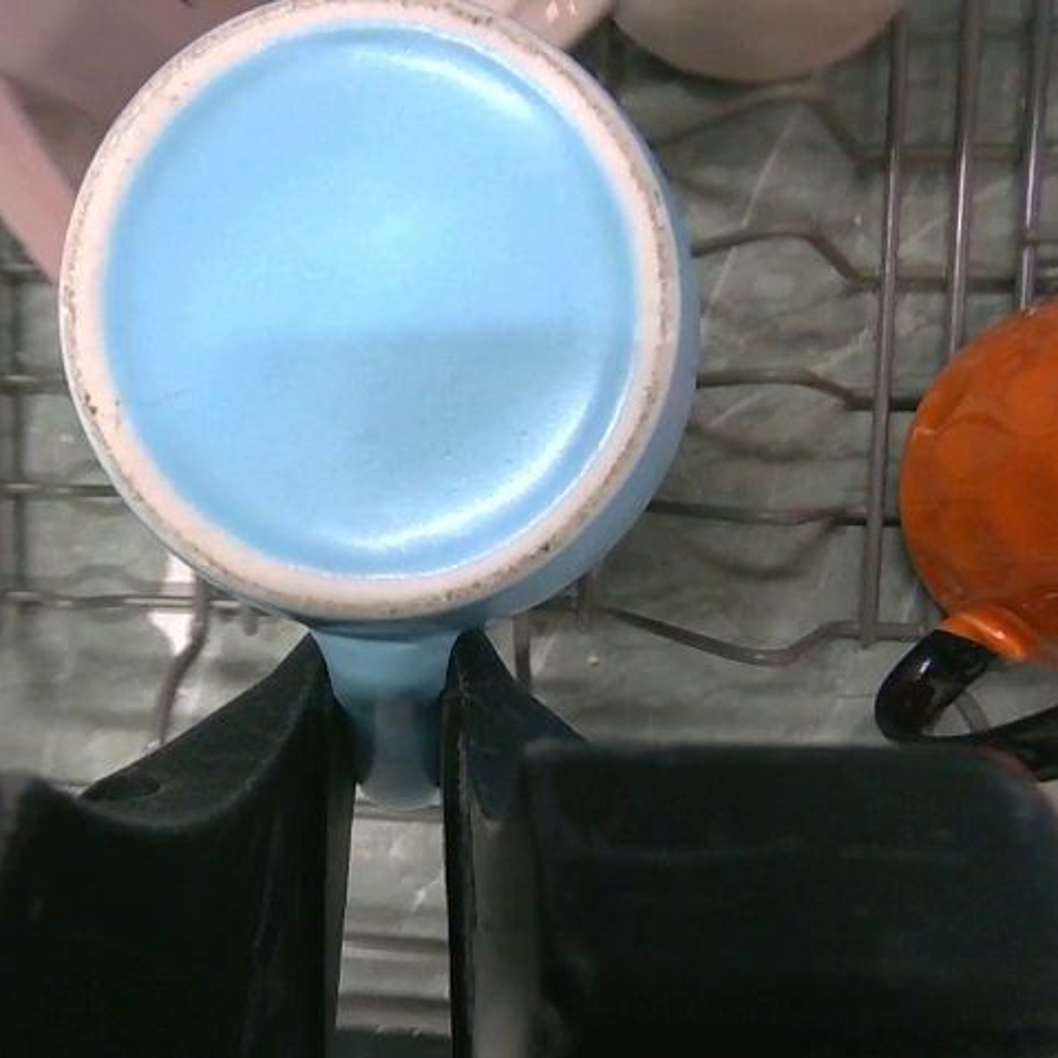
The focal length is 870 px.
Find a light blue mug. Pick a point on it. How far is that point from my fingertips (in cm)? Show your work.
Where the fingertips would meet: at (420, 622), depth ≈ 14.9 cm
Light blue mug: at (381, 310), depth ≈ 9.1 cm
Forward = object depth − fingertip depth = 9.1 − 14.9 = -5.8 cm
Right of the fingertips ≈ -0.3 cm
Down from the fingertips ≈ -3.9 cm
Straight-line distance = √(forward² + right² + down²) = √((-5.8)² + (-0.3)² + (-3.9)²) = 7.0 cm
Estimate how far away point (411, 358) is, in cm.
9.1
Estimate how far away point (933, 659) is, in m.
0.193
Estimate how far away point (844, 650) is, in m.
0.222
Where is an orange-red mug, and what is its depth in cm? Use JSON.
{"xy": [1019, 489], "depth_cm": 15.8}
